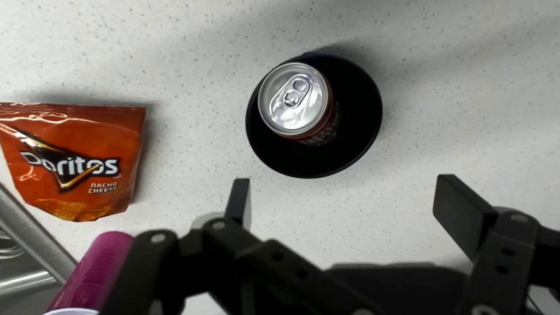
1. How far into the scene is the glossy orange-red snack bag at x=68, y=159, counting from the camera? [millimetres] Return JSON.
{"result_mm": 310}
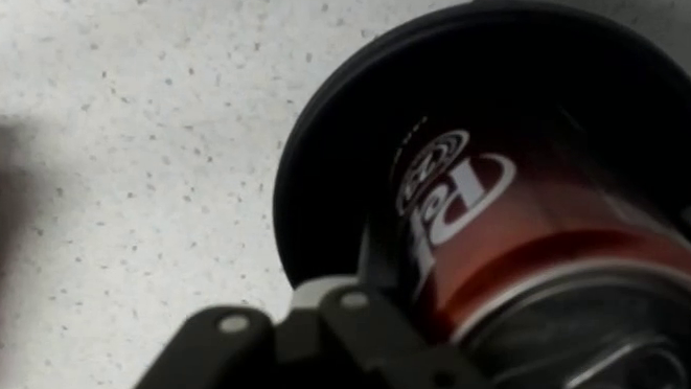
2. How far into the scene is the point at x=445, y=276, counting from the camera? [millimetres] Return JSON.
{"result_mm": 133}
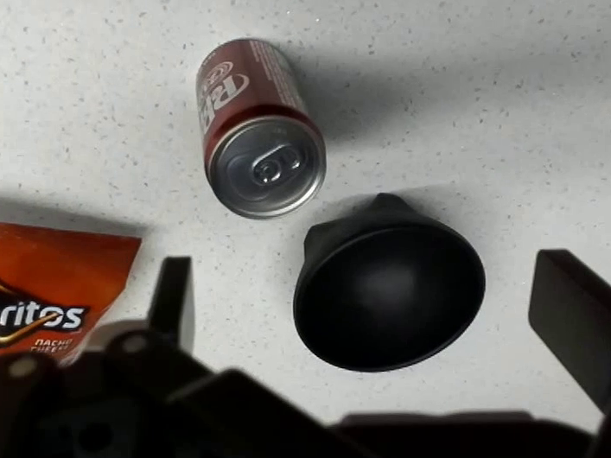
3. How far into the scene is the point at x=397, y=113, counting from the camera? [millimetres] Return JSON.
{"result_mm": 389}
